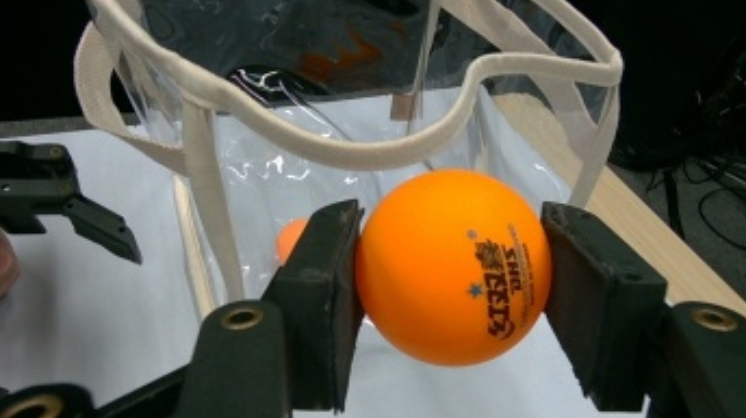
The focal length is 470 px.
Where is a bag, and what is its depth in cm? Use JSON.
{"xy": [330, 74], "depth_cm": 43.3}
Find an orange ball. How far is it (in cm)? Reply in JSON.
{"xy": [452, 256], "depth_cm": 8.2}
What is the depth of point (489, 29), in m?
0.325
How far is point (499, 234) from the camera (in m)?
0.084
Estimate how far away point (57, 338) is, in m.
0.286
